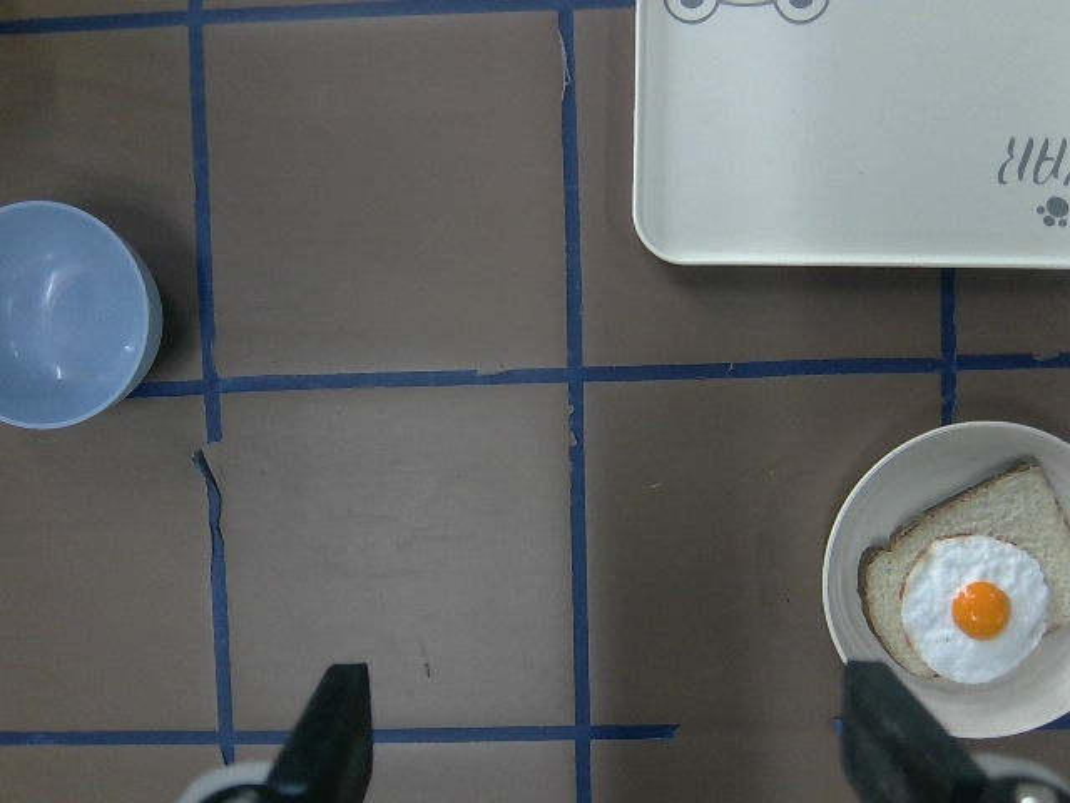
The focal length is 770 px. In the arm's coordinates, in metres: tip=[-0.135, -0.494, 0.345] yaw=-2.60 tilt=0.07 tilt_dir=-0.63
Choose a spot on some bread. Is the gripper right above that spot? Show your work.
Bread: pixel (1012, 509)
Going straight down, the gripper lands at: (574, 470)
Error right in the image ≈ 0.273 m
Error up in the image ≈ -0.025 m
Image right, in the arm's axes = (cos(yaw), sin(yaw)) = (cos(-2.60), sin(-2.60)) = (-0.857, -0.516)
Image up, in the arm's axes = (-sin(yaw), cos(yaw)) = (0.516, -0.857)
Move = error right × image right + error up × image up = 0.273 × (-0.857, -0.516) + (-0.025) × (0.516, -0.857) = (-0.247, -0.119) m
New position = tip + move = (-0.135, -0.494) + (-0.247, -0.119) = (-0.382, -0.613) m
Distance to move = √((-0.247)² + (-0.119)²) = 0.274 m
Lined up (within 0.02 m)? 0.274 ≥ 0.02, so no
